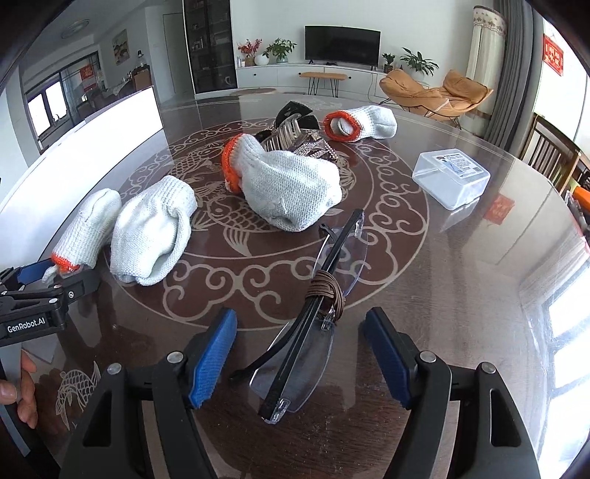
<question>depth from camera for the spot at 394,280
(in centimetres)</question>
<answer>13.5 centimetres</answer>
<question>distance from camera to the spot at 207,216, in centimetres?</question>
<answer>17.4 centimetres</answer>
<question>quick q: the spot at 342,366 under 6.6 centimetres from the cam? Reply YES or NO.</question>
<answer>NO</answer>
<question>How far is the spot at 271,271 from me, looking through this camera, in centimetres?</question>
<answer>14.0 centimetres</answer>
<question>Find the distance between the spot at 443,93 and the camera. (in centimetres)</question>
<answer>121.7 centimetres</answer>
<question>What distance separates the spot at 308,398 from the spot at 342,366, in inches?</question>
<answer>0.9 inches</answer>
